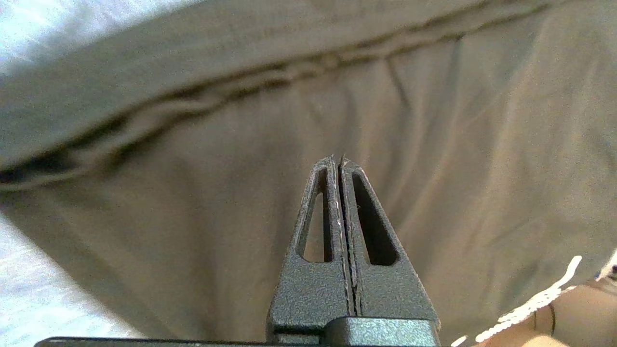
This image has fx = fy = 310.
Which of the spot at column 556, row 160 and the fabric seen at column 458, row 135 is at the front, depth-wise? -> the fabric seen at column 458, row 135
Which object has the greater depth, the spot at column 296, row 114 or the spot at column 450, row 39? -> the spot at column 450, row 39
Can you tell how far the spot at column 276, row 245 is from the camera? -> 6.0 inches
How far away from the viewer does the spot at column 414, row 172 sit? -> 6.8 inches
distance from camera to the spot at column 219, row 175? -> 5.3 inches
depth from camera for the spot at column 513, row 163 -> 8.2 inches
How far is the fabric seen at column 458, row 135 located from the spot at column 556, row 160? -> 4.4 inches
